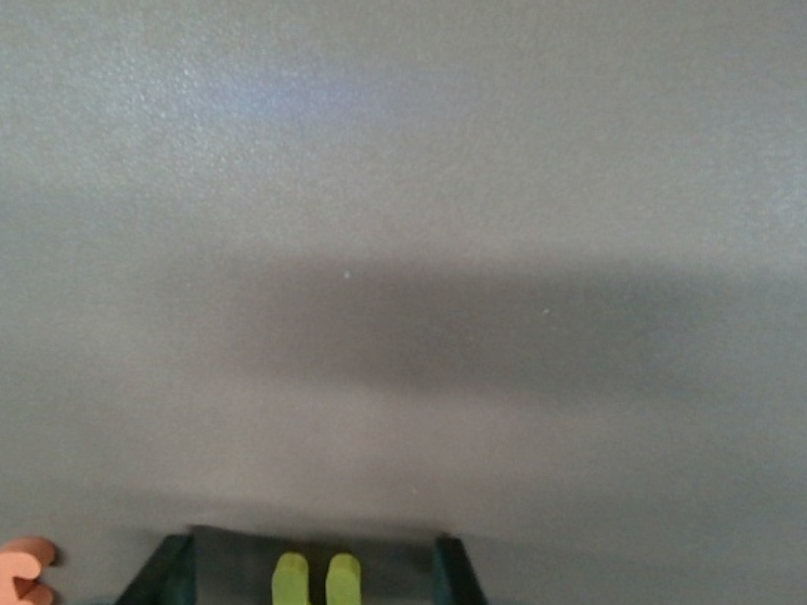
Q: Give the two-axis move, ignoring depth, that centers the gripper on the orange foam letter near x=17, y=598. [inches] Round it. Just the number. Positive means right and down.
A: [-3, 0]
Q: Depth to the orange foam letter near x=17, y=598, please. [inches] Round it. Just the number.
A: 6
